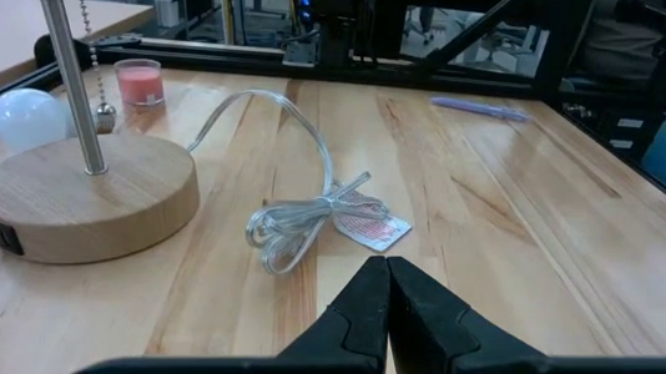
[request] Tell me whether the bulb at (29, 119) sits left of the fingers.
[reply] Yes
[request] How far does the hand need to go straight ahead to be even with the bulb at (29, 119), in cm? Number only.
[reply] 24.5
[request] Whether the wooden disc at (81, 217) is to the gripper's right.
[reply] No
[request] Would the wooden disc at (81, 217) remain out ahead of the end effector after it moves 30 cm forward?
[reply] No
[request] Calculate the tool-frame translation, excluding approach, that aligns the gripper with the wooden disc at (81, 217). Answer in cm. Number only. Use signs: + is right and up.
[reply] (-18.0, -3.9)
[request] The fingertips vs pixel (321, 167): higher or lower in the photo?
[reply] Lower
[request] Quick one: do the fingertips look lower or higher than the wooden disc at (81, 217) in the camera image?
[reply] Lower
